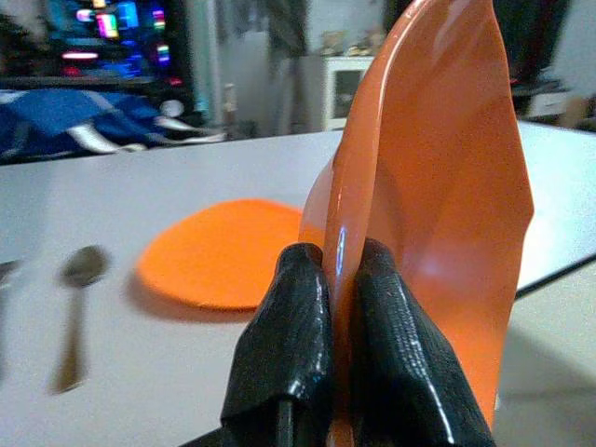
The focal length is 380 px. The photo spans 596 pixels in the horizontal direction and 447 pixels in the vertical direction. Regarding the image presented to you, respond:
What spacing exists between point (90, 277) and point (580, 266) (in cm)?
48.0

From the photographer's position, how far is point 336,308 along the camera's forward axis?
74 mm

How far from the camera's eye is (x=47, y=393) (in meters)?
0.247

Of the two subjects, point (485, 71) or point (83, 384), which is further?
point (83, 384)

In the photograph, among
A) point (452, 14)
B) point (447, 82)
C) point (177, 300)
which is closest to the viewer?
point (452, 14)

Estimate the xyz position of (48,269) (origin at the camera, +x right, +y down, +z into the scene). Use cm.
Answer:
(-25.0, 4.5, 37.2)

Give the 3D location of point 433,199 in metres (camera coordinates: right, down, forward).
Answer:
(0.068, -0.012, 0.192)

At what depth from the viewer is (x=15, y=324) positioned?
1.000ft

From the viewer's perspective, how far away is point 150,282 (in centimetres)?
33.6

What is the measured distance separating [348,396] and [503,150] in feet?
0.532

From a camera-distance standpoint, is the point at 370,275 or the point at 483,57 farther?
the point at 483,57

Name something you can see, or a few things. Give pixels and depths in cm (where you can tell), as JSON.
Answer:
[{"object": "spoon", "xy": [79, 270], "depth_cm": 37.0}, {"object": "orange plate", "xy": [224, 252]}]

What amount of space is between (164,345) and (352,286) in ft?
0.839

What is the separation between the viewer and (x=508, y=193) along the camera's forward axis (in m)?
0.194

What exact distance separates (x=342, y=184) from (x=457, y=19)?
8.9 centimetres

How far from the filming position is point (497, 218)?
199 mm

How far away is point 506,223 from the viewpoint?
19.9cm

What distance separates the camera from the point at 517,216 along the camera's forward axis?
19.8cm
